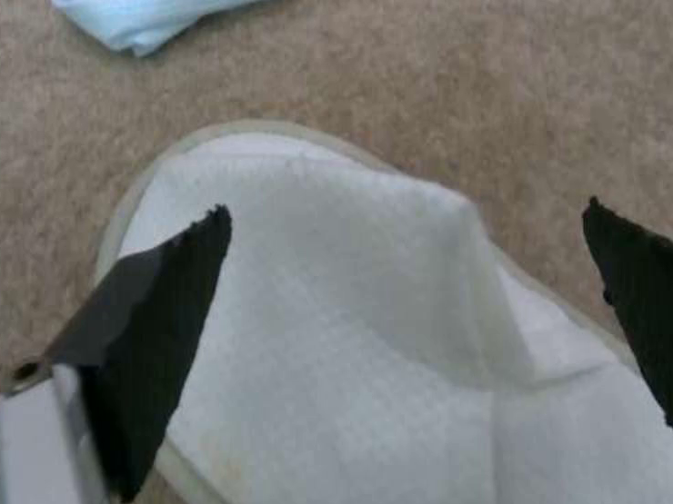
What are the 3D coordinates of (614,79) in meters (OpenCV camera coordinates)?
(0.139, -0.065, 0.208)

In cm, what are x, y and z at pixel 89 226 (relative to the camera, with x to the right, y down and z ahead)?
(-10.9, -0.9, 20.5)

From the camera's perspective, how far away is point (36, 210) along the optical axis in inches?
8.34

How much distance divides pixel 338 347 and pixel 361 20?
0.17 meters

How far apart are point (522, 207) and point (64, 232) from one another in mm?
200

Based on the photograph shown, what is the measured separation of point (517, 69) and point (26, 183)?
24.3 cm

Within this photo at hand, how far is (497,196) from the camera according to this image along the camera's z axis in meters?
0.19

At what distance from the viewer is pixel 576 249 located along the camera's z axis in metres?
0.17

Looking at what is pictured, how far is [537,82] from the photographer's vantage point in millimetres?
213

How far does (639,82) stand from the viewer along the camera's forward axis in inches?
8.10

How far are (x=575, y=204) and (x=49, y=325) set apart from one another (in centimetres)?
21.8

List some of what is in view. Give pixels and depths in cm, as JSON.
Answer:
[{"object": "slipper", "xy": [363, 371], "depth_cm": 13.5}]

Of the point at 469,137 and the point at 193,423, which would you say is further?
the point at 469,137

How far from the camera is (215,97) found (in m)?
0.23

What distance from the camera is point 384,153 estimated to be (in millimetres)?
205

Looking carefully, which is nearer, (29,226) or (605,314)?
(605,314)

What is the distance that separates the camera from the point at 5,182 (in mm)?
221

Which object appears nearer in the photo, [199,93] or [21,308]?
[21,308]
